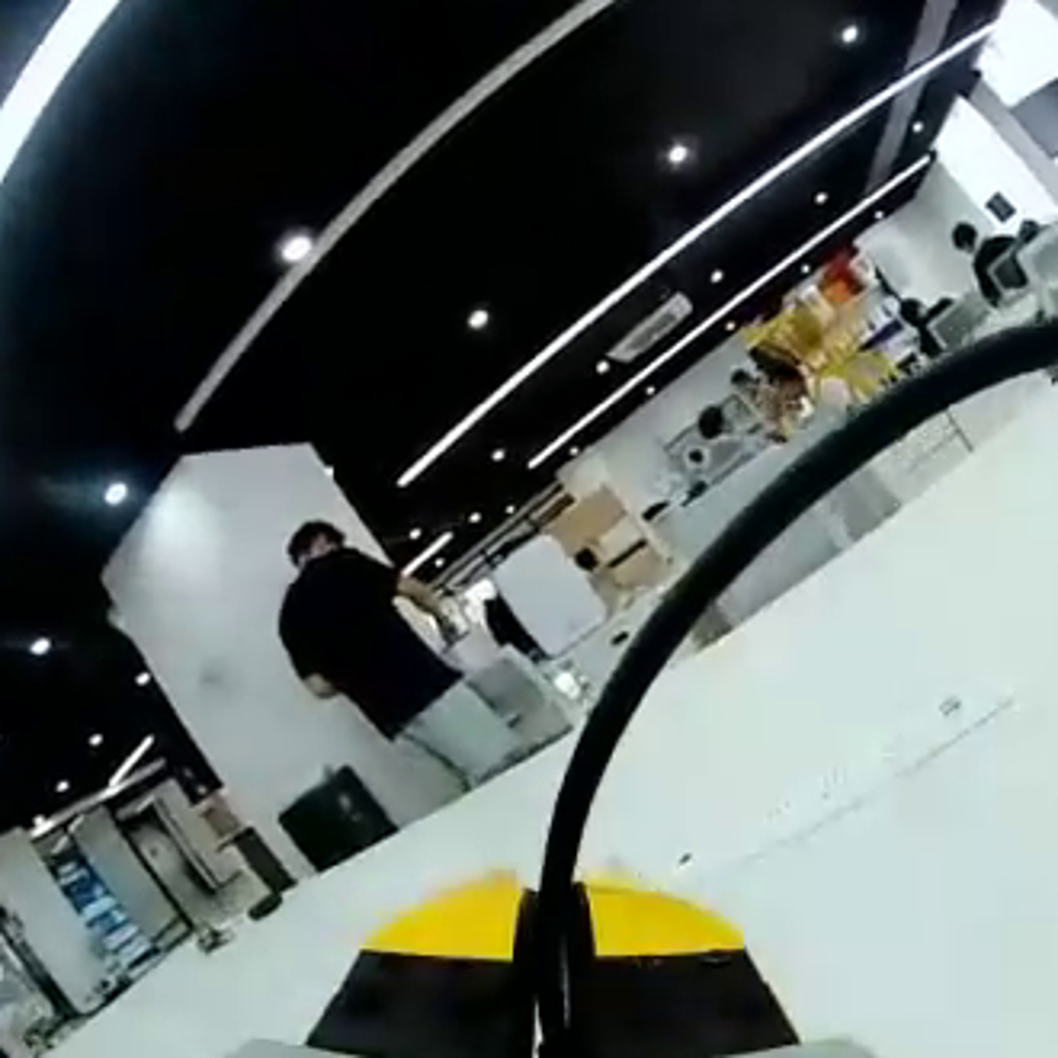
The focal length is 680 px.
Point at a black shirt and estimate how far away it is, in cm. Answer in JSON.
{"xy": [351, 636], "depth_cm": 232.0}
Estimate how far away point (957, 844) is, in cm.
24.4
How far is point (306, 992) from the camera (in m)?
0.60
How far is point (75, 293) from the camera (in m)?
2.06
